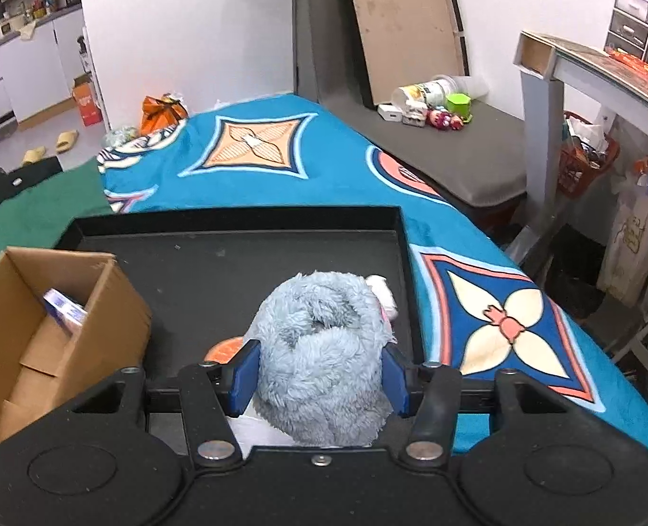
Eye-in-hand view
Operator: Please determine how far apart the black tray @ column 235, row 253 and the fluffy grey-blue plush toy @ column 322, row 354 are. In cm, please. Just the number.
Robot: 26.2
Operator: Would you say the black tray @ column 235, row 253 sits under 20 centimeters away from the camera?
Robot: No.
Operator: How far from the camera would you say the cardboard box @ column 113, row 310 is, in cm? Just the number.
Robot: 23.2
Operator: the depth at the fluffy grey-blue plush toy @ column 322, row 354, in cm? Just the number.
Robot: 12.7
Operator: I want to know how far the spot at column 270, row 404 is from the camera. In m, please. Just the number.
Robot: 0.125
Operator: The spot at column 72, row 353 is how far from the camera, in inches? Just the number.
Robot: 7.1
